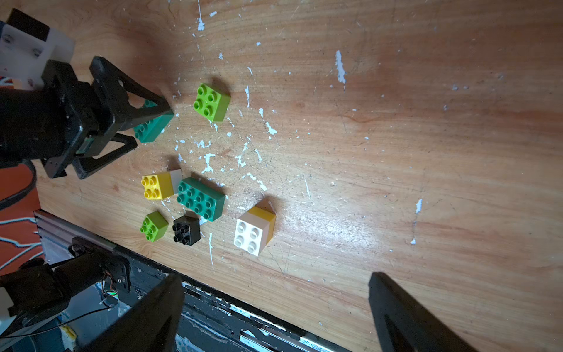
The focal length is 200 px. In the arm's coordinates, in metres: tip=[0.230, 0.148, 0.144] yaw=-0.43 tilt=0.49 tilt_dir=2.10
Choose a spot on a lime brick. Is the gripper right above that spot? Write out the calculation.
Lime brick: at (212, 101)
Going straight down, the gripper lands at: (325, 199)
Gap right in the picture: about -0.125 m
Gap up in the picture: about 0.098 m
Picture right, in the arm's axes = (cos(yaw), sin(yaw)) = (cos(-0.43), sin(-0.43)) = (0.909, -0.417)
Picture up, in the arm's axes = (-sin(yaw), cos(yaw)) = (0.417, 0.909)
Move = gap right * picture right + gap up * picture up = -0.125 * (0.909, -0.417) + 0.098 * (0.417, 0.909) = (-0.073, 0.141) m
New position = tip + move = (0.230, 0.148) + (-0.073, 0.141) = (0.157, 0.289) m
Distance to move = sqrt((-0.073)^2 + 0.141^2) = 0.159 m
Lined up (within 0.02 m)? 0.159 >= 0.02, so no
